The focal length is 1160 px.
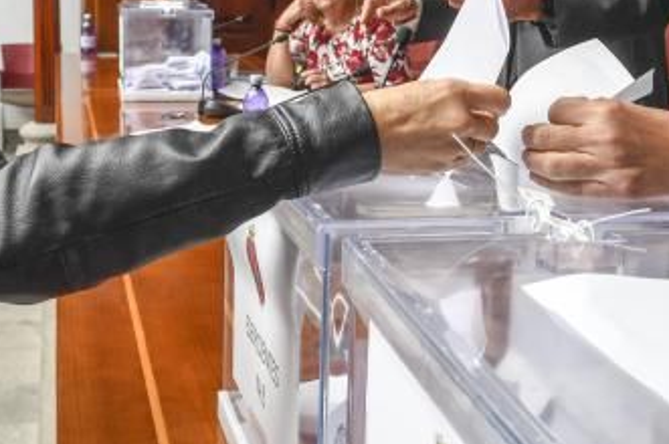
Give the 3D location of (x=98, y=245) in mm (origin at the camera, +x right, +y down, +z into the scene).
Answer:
(-145, 14, 717)

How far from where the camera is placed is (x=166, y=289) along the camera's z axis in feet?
5.82

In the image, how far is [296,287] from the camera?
0.98 meters

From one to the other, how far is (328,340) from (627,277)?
22 cm

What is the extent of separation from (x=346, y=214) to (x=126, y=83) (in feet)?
8.59

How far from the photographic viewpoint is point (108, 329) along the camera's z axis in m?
1.60

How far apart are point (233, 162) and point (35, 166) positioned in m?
0.12

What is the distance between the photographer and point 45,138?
515 cm

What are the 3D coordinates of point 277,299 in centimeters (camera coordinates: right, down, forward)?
(-5, 7, 101)

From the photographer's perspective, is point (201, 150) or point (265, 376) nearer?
point (201, 150)

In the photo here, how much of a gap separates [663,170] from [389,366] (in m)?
0.28

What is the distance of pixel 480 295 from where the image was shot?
732 millimetres

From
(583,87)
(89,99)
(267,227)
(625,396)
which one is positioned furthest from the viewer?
(89,99)

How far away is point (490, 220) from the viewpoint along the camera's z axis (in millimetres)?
920

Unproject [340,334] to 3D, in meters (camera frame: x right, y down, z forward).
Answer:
(0.00, 0.08, 0.83)

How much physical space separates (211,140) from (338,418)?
240 mm

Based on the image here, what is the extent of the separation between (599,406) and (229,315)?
85cm

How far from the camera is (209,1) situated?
8.44m

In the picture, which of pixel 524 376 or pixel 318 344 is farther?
pixel 318 344

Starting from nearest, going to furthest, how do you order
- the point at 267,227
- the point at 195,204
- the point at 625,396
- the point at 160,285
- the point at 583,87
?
the point at 625,396 < the point at 195,204 < the point at 583,87 < the point at 267,227 < the point at 160,285

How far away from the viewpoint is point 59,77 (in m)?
5.15

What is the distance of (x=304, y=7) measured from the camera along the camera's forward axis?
3878 millimetres

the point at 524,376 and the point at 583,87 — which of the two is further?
the point at 583,87
